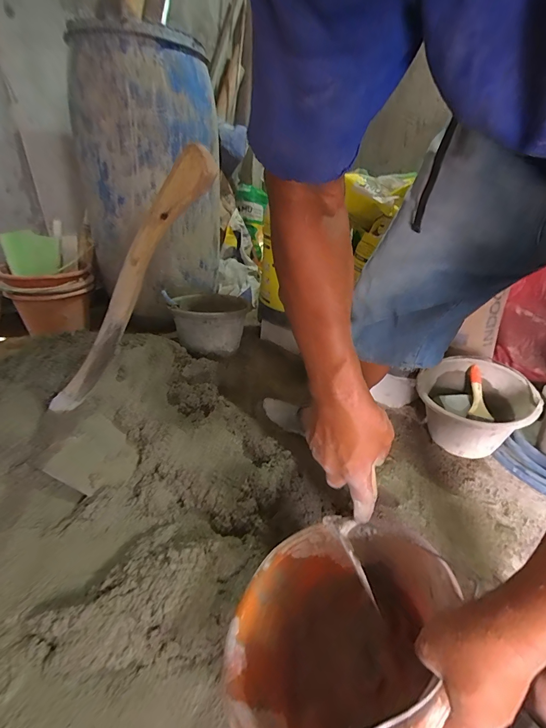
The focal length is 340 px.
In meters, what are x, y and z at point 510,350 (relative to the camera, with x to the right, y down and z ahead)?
(0.792, -0.044, 1.133)

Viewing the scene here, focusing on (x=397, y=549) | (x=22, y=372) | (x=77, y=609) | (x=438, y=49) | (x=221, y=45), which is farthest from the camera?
(x=221, y=45)

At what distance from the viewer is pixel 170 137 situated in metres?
1.091

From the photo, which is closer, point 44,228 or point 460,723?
point 460,723

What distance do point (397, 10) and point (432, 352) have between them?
1.678ft

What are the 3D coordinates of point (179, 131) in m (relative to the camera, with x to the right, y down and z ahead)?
(-0.303, -0.753, 1.101)

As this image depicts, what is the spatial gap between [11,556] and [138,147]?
112.7cm

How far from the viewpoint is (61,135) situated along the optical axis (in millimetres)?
1746

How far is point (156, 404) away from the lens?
88.7 cm

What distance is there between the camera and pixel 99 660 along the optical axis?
0.443m

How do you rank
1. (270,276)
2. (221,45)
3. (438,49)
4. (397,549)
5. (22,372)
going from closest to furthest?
(438,49) < (397,549) < (22,372) < (270,276) < (221,45)

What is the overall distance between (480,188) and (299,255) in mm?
267

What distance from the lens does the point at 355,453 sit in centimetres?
33.6

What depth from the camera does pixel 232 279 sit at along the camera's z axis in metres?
1.619

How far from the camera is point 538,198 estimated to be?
14.34 inches

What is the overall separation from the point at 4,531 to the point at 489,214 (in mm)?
883

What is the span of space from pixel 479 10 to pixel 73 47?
53.06 inches

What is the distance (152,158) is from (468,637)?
1.319 metres

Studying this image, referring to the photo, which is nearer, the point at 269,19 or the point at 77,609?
the point at 269,19

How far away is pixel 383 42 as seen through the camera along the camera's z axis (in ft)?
0.684

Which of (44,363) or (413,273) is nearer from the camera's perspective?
(413,273)

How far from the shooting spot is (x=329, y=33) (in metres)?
0.196

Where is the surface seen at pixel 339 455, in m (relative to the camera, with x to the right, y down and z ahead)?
(0.068, 0.094, 0.350)
